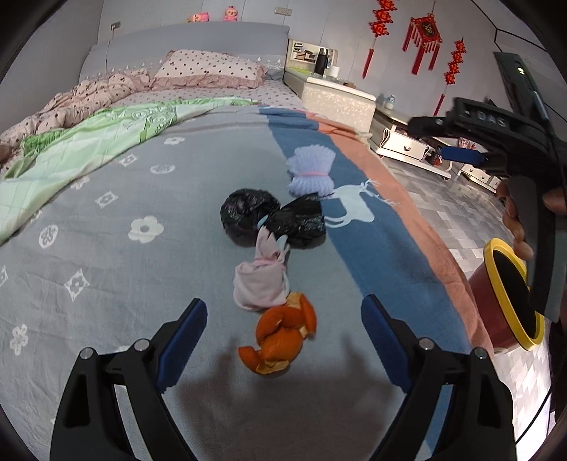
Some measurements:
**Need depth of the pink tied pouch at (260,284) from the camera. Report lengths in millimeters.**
around 171 mm

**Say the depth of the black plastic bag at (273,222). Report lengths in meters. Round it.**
around 0.23 m

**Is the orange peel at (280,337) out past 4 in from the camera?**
yes

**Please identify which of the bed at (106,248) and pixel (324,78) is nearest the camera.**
the bed at (106,248)

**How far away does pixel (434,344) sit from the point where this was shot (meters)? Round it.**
around 0.06 m

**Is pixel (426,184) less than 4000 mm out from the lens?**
yes

